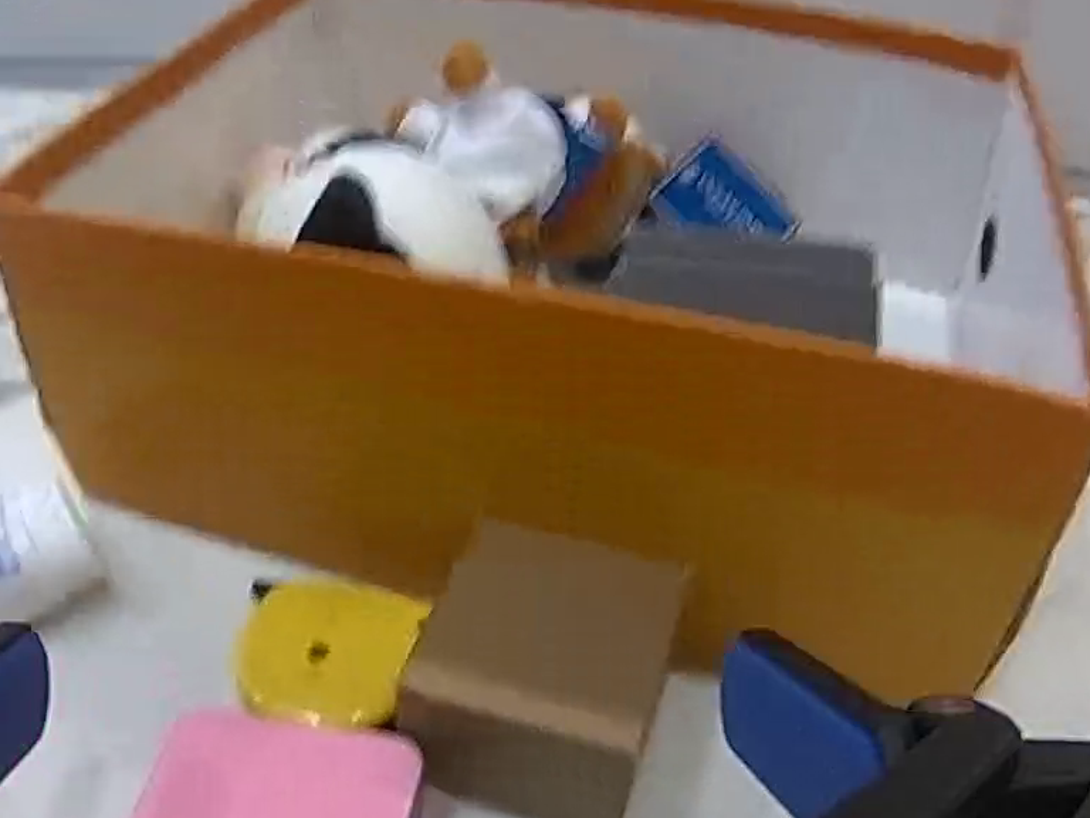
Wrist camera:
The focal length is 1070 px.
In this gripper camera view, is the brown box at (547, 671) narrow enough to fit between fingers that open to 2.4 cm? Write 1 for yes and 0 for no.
0
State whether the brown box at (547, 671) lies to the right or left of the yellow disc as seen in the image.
right
